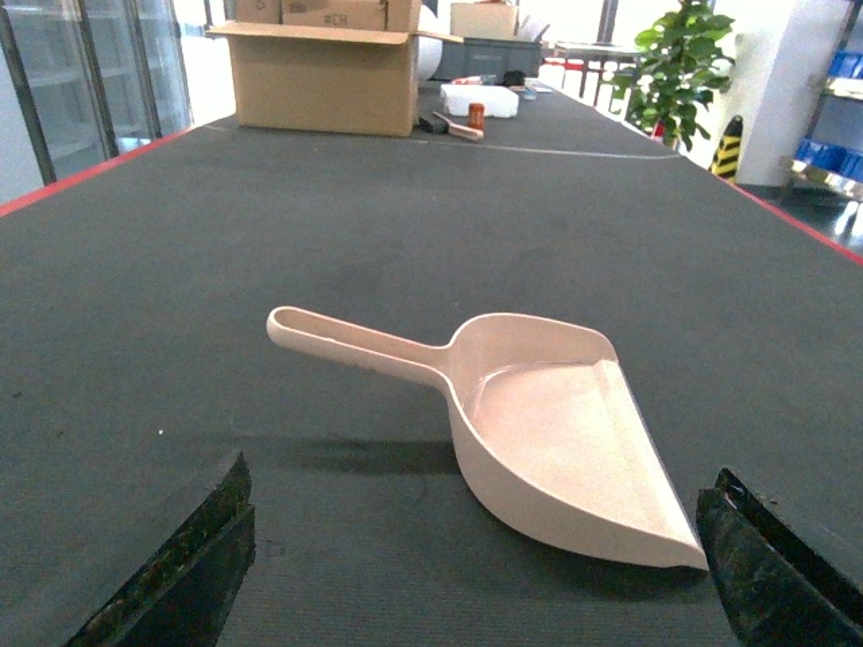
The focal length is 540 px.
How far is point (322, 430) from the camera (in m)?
0.414
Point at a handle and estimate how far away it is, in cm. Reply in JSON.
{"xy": [304, 330], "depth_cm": 37.2}
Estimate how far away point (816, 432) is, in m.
0.431
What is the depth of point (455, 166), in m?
1.271
